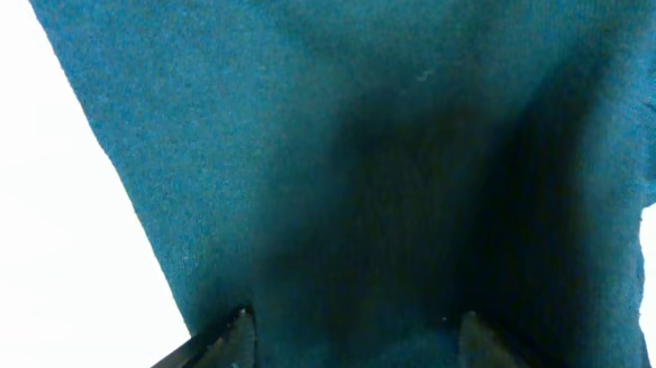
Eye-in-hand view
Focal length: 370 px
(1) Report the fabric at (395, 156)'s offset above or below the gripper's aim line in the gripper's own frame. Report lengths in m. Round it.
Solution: Up by 0.04 metres.
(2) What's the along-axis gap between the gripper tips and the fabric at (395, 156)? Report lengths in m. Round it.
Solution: Approx. 0.01 metres.
